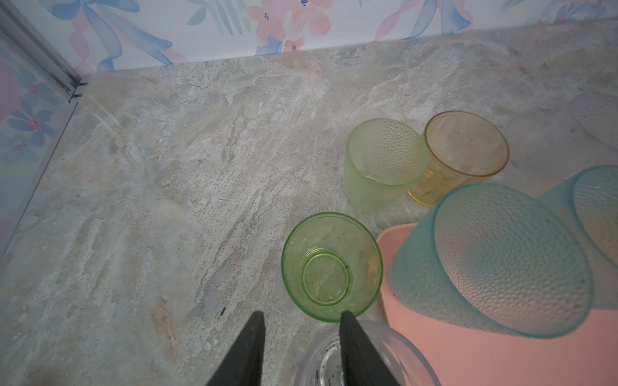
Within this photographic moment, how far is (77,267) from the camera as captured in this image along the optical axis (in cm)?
24.2

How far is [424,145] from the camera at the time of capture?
196 mm

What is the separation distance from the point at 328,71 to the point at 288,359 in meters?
0.39

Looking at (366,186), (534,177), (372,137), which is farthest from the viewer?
(534,177)

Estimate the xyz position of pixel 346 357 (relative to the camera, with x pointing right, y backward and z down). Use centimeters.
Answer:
(1.6, -8.0, 5.5)

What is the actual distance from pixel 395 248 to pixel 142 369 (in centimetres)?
26.9

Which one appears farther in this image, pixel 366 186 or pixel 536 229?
pixel 366 186

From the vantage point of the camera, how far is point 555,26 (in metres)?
0.41

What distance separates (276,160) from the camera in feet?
0.97

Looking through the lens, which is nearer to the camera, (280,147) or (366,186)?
(366,186)

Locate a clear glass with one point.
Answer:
(321, 364)

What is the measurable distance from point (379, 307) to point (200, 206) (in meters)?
0.23

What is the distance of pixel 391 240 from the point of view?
0.772 ft

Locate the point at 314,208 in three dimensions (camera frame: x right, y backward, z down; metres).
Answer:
(0.013, -0.263, 0.013)

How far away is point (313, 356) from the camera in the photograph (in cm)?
12.8

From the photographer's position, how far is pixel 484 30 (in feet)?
1.34

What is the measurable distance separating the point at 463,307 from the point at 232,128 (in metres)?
0.32

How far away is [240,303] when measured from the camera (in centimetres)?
22.1
